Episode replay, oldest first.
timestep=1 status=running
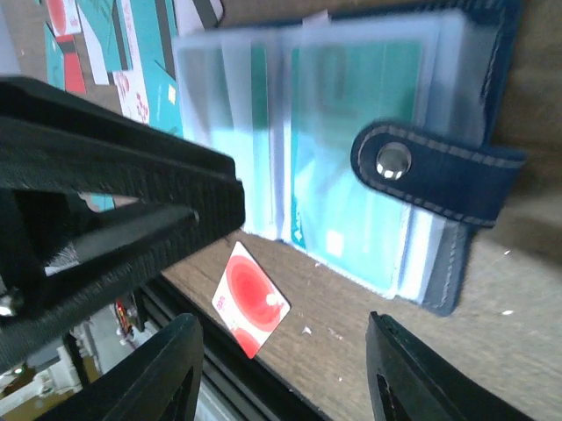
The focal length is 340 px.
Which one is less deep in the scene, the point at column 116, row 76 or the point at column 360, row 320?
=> the point at column 360, row 320
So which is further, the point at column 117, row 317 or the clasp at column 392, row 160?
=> the point at column 117, row 317
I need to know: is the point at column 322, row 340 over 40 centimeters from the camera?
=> no
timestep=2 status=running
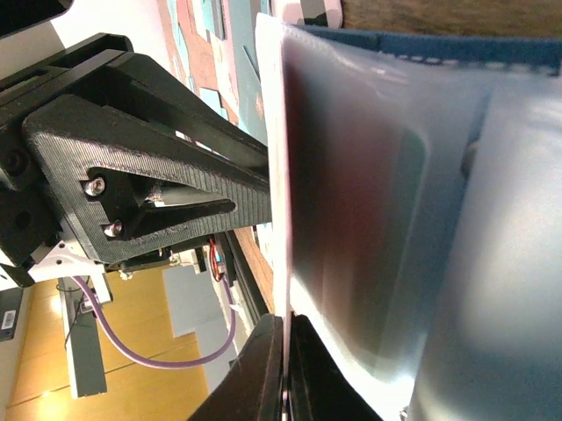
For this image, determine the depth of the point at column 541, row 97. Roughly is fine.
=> ~4 centimeters
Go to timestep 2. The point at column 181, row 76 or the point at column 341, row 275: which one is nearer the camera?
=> the point at column 341, row 275
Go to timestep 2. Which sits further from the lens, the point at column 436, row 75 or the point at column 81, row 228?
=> the point at column 81, row 228
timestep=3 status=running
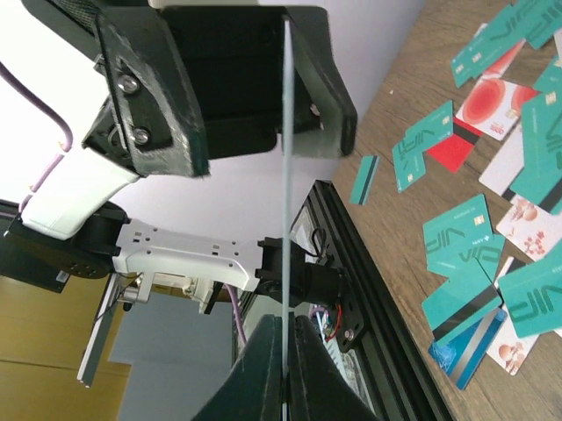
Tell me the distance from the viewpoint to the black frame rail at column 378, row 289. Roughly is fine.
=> ~47 centimeters
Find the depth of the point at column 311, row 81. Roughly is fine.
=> ~12 centimeters
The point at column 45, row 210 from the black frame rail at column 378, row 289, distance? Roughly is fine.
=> ~42 centimeters
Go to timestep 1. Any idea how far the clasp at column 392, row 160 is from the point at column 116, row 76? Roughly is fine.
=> ~26 centimeters
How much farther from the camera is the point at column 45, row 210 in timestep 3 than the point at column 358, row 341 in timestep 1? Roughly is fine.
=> 20 centimeters
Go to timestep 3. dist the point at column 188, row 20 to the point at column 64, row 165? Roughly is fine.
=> ~24 centimeters
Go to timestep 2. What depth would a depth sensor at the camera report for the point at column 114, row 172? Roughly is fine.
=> ~12 centimeters
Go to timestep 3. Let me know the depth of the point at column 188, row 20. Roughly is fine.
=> ~14 centimeters
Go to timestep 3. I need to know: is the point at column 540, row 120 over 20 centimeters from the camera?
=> yes
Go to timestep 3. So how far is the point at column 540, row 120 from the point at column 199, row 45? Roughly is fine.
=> ~32 centimeters
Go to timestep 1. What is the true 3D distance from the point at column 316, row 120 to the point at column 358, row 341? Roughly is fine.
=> ~11 centimeters
